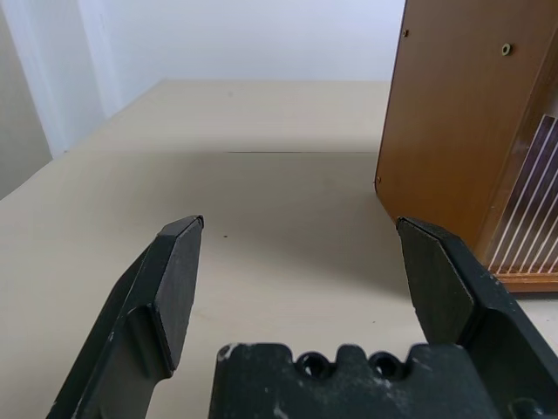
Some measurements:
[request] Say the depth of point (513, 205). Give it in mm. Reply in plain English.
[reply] Around 186 mm.
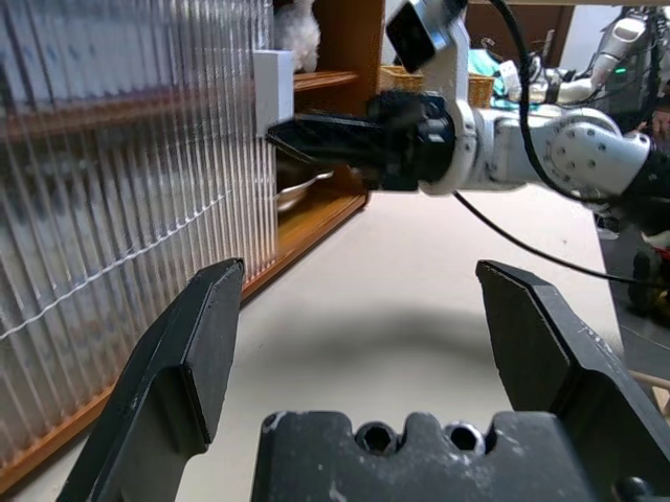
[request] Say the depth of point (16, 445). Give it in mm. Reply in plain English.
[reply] Around 201 mm.
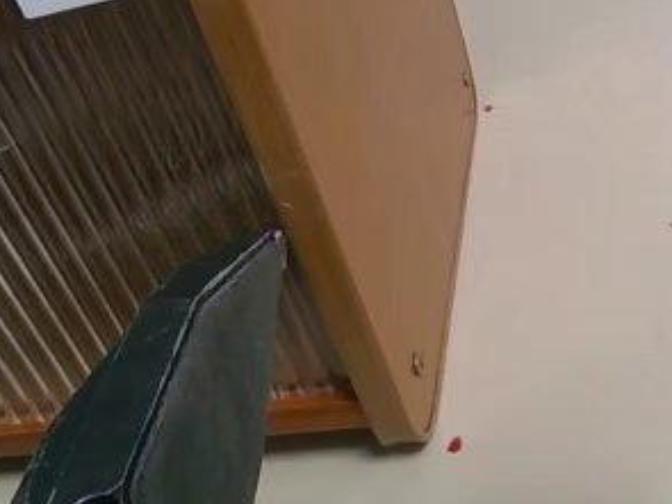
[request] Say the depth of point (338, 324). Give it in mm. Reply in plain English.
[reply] Around 181 mm.
